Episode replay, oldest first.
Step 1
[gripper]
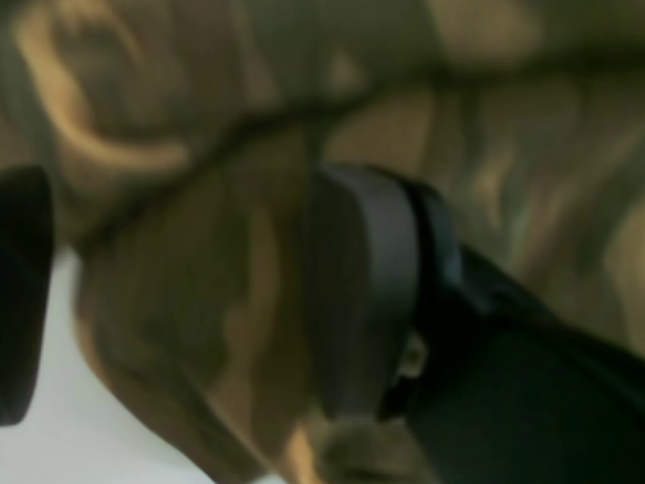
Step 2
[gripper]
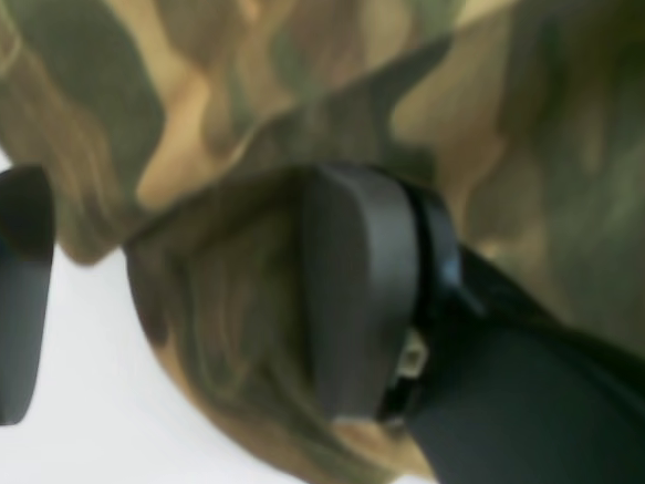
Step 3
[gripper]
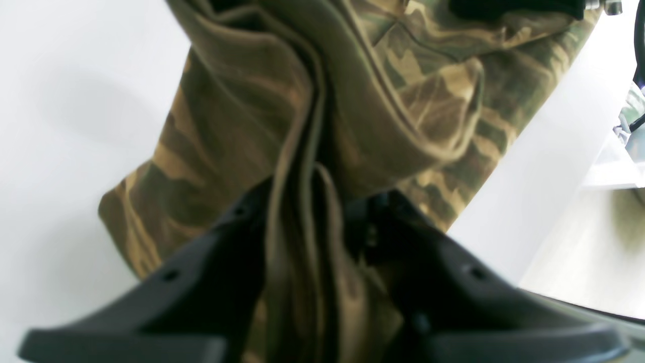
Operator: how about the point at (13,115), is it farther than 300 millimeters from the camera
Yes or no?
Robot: No.
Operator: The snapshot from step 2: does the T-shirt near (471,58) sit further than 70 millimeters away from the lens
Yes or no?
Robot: Yes.
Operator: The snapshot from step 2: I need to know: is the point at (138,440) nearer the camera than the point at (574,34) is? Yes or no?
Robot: No.
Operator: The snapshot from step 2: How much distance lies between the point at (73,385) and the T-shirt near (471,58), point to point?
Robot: I'd say 126 millimeters.
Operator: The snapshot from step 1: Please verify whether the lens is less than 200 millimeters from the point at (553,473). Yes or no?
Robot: Yes.
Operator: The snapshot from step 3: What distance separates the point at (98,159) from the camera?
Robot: 179 millimeters, roughly.
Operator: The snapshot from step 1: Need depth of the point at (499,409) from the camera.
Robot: It's 79 millimeters away.
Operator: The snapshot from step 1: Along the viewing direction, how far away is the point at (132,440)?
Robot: It's about 167 millimeters away.
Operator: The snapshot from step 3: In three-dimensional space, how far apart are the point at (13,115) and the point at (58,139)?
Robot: It's about 31 millimeters.
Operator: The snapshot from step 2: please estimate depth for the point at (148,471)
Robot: About 164 millimeters from the camera.
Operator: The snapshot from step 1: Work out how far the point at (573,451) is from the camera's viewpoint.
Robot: It's 70 millimeters away.
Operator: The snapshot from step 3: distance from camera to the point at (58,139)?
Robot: It's roughly 177 millimeters from the lens.
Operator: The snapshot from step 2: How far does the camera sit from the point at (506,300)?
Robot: The depth is 81 millimeters.
